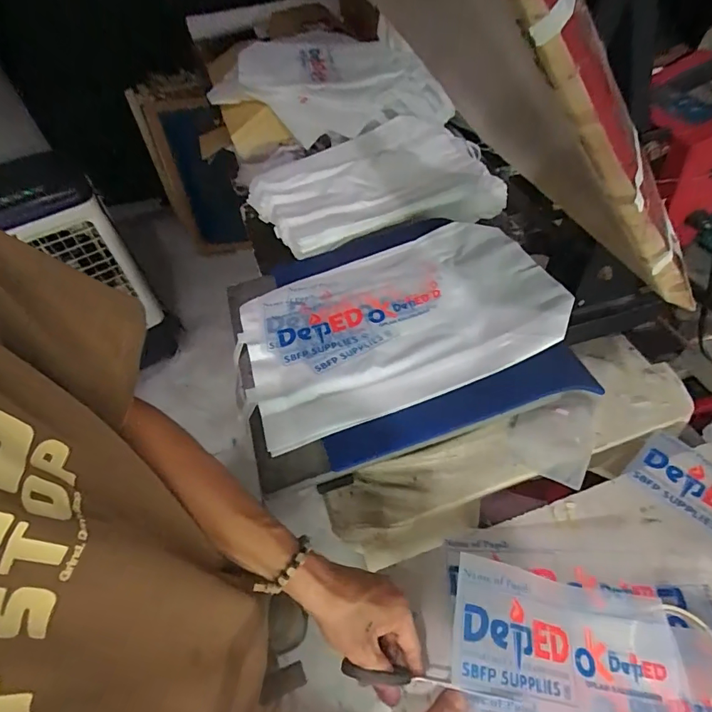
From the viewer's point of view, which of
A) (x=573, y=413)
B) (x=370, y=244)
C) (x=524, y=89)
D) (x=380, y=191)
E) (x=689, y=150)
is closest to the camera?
(x=524, y=89)

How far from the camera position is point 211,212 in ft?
5.644

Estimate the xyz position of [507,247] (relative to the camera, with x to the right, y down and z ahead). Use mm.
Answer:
(226, -161, 662)

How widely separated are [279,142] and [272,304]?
694 millimetres

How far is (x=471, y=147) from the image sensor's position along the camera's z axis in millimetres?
958

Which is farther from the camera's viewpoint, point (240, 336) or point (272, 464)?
point (240, 336)

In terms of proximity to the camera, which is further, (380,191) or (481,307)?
(380,191)

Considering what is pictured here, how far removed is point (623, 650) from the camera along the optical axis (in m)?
0.466

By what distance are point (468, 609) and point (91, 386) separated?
15.93 inches

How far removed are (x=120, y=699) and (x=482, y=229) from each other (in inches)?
26.84

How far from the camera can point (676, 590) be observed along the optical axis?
19.68 inches

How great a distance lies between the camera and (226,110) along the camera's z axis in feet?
4.180

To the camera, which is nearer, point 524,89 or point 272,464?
point 524,89

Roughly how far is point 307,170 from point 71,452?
2.731 feet

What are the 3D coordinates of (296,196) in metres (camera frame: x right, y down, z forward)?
(-0.116, -0.313, 0.873)

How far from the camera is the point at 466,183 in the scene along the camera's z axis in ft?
2.815

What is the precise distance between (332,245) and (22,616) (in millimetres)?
647

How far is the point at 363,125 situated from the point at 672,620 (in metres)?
1.025

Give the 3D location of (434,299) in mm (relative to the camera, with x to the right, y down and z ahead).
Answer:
(112, -80, 631)

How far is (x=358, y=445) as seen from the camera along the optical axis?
522 mm

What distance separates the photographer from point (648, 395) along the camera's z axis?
2.146 ft

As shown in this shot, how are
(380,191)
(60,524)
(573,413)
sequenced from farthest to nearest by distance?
(380,191) → (573,413) → (60,524)

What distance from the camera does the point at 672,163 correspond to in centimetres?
49.9
